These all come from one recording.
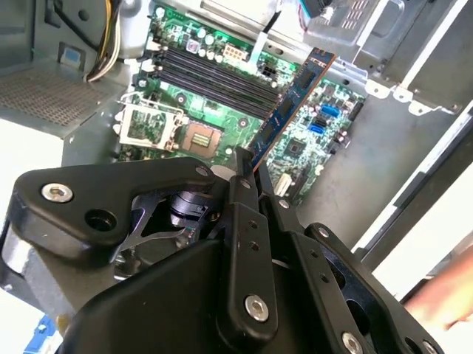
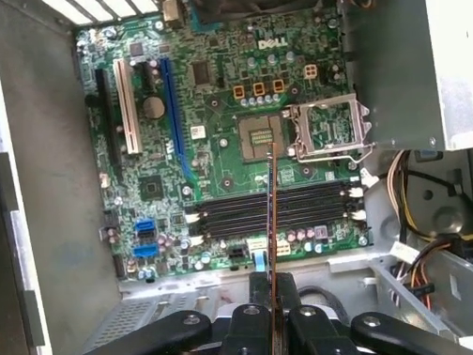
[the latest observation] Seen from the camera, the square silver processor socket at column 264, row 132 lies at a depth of 343 mm.
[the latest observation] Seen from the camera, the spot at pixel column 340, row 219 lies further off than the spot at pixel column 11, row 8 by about 88 mm.
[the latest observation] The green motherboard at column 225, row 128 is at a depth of 346 mm.
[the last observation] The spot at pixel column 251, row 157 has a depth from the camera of 344 mm.
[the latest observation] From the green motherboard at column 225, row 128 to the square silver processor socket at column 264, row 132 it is 36 mm.
